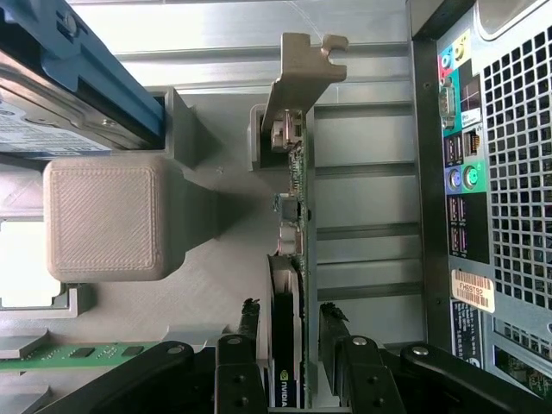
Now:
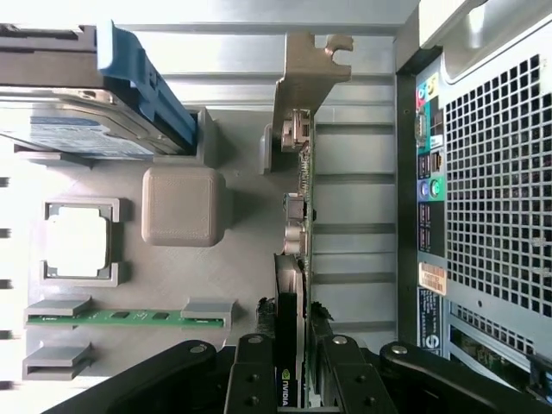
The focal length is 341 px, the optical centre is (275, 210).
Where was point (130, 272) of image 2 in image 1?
[95, 297]
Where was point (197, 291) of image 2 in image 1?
[178, 317]
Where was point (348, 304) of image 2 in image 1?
[365, 323]
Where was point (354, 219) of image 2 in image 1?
[368, 220]
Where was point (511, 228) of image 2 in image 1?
out of view
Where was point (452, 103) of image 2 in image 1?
[493, 64]
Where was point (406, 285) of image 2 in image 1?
[436, 298]
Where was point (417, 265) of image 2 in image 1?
[449, 273]
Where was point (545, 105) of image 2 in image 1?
out of view
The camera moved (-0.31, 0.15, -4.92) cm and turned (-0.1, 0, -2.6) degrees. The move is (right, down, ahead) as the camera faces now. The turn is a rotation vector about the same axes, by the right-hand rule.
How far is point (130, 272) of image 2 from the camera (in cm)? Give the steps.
Same point in image 1: (95, 297)
Lens distortion: small
With the camera's turn undone = (95, 297) rotated by (0.1, 0, 2.6) degrees = (91, 288)
Shift in x = 91 - 130 = -39 px
Pixels from centre = 91 - 275 = -184 px
Depth = (focal length * move right - pixels from centre * move ahead) / shift = (341 * (-0.31) - (-184) * (-4.92)) / (-39) = (-105.71 - 905.28) / (-39) = -1010.99 / (-39) = 25.9 cm
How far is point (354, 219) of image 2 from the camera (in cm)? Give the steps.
Same point in image 1: (368, 220)
Lens distortion: small
With the camera's turn undone = (368, 220) rotated by (0.1, 0, 2.6) degrees = (367, 224)
Shift in x = 367 - 354 = 13 px
Pixels from centre = 367 - 275 = 92 px
Depth = (focal length * move right - pixels from centre * move ahead) / shift = (341 * (-0.31) - 92 * (-4.92)) / 13 = (-105.71 - (-452.64)) / 13 = 346.93 / 13 = 26.7 cm
